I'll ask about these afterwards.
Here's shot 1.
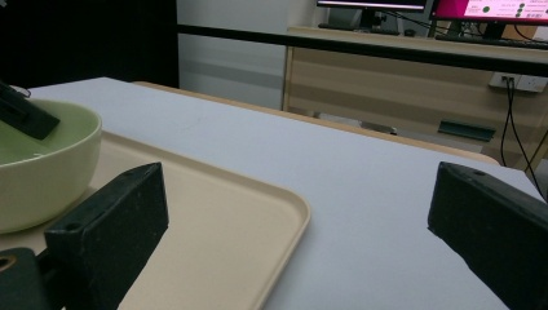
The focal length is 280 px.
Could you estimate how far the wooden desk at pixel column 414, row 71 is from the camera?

Roughly 47.2in from the viewpoint.

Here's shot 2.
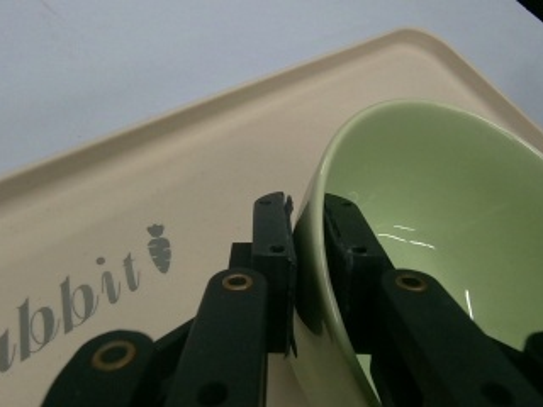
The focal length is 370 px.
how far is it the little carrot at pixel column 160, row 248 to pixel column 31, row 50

About 4.5in, straight-line.

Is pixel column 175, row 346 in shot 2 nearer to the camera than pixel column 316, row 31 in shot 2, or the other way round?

Pixel column 175, row 346 in shot 2 is the nearer one.

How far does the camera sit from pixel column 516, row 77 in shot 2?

The depth is 12.1in.

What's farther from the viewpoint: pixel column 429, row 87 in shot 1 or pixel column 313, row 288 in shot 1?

It's pixel column 429, row 87 in shot 1.

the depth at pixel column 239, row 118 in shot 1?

Looks like 18.3in.

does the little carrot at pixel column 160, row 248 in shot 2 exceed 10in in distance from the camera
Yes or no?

No.

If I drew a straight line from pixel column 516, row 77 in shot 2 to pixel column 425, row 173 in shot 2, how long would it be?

Just about 9.7in.

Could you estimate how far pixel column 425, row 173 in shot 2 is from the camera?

5.3in, roughly.

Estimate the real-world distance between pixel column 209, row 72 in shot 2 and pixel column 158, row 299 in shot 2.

It's about 4.9in.

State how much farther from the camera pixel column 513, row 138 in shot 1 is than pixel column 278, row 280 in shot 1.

I'd say 37.1in.

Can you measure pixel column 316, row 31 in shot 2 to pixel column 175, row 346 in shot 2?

Close to 9.2in.

